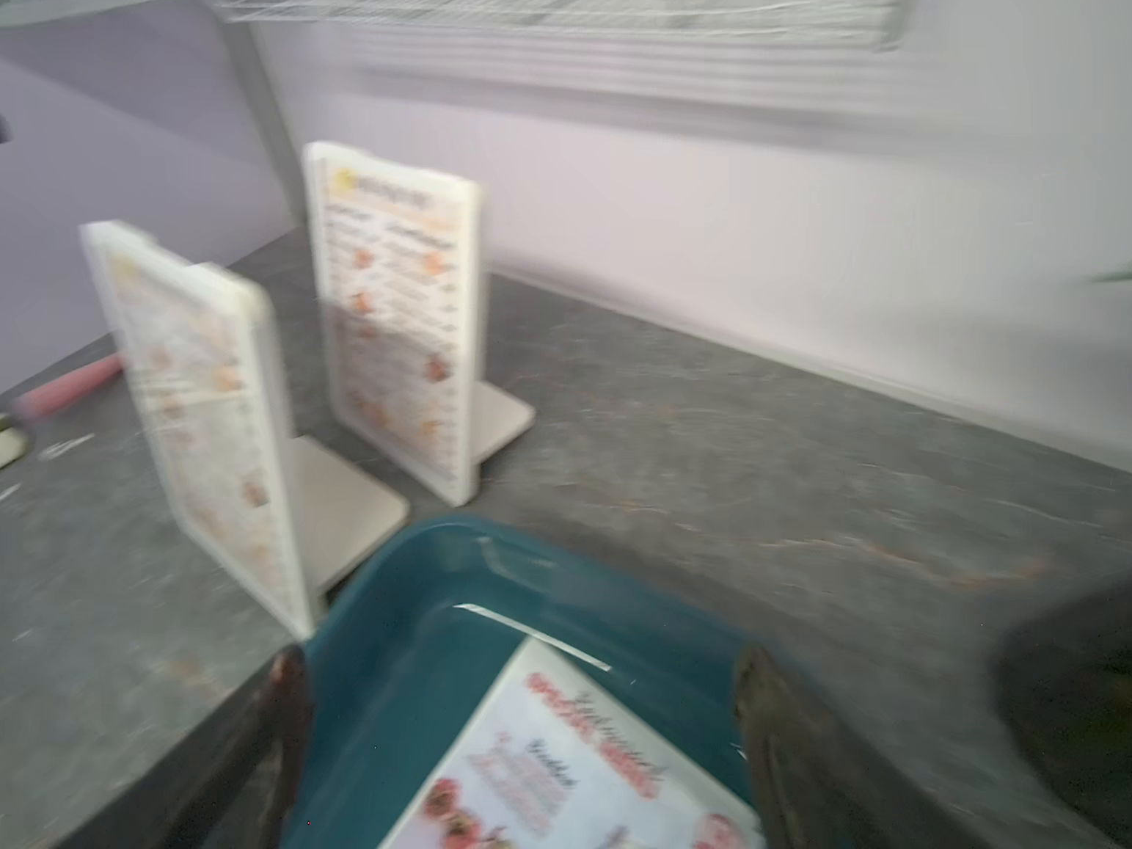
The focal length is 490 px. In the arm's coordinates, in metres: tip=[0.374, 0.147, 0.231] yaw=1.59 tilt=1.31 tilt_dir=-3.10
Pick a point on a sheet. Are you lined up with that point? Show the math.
Sheet: pixel (575, 760)
Where the gripper would land if lowered straight down: below the picture
Gap right in the picture ≈ 0.012 m
Gap up in the picture ≈ 0.040 m
Picture right, in the arm's axes = (cos(yaw), sin(yaw)) = (cos(1.59), sin(1.59)) = (-0.019, 1.000)
Picture up, in the arm's axes = (-sin(yaw), cos(yaw)) = (-1.000, -0.019)
Move = gap right × picture right + gap up × picture up = 0.012 × (-0.019, 1.000) + 0.040 × (-1.000, -0.019) = (-0.040, 0.011) m
New position = tip + move = (0.374, 0.147) + (-0.040, 0.011) = (0.334, 0.158) m
Distance to move = √((-0.040)² + 0.011²) = 0.041 m
Lined up (within 0.02 m)? 0.041 ≥ 0.02, so no
